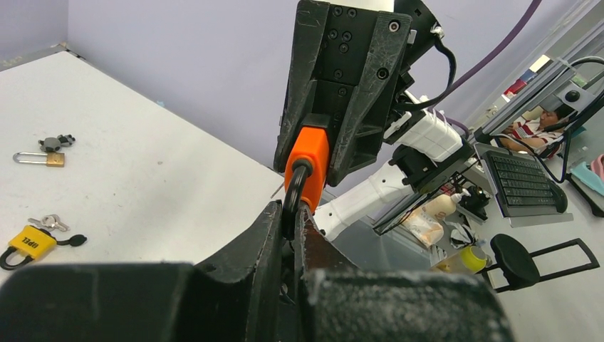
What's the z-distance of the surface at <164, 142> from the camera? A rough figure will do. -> ~758 millimeters.
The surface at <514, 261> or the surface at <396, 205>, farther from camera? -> The surface at <514, 261>.
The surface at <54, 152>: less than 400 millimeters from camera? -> No.
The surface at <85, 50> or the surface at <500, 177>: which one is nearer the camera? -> The surface at <500, 177>.
